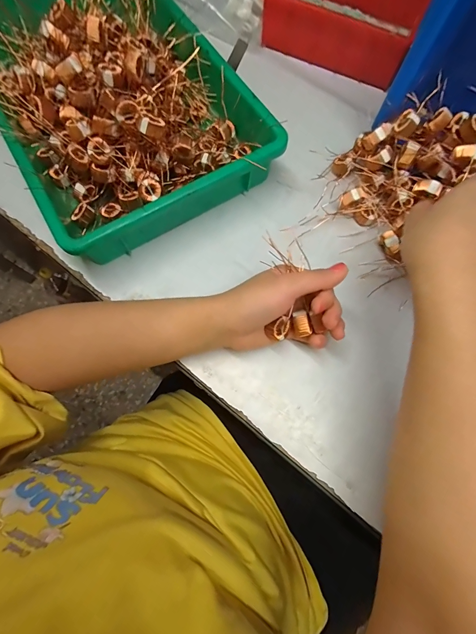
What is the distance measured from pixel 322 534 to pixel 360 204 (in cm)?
43.5

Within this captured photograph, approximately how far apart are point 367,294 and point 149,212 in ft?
0.77

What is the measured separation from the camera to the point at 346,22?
0.36 m

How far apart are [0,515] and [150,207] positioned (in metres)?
0.25

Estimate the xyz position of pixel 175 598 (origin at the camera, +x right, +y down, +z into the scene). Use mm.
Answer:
(-40, 181, 195)

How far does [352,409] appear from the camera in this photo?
0.29m

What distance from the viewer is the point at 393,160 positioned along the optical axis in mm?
316

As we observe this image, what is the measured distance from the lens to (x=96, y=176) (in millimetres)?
309

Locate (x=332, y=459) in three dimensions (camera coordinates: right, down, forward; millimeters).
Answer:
(86, 130, 277)

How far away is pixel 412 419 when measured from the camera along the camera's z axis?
0.20 m

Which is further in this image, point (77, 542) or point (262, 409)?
point (262, 409)

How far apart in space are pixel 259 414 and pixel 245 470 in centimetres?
13.3

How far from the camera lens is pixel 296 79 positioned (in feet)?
1.52

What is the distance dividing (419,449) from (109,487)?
0.715ft

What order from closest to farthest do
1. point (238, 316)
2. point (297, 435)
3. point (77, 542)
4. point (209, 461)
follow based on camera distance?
point (77, 542), point (238, 316), point (297, 435), point (209, 461)

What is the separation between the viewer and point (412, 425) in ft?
0.66

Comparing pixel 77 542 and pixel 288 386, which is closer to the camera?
pixel 77 542

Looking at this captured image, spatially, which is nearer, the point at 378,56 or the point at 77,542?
the point at 77,542

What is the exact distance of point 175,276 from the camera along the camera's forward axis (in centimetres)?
34.6

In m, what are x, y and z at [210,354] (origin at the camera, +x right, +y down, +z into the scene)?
(-0.028, 0.038, 0.305)

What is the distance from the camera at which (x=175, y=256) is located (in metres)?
0.34

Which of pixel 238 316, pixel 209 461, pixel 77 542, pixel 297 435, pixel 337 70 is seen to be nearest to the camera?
pixel 77 542
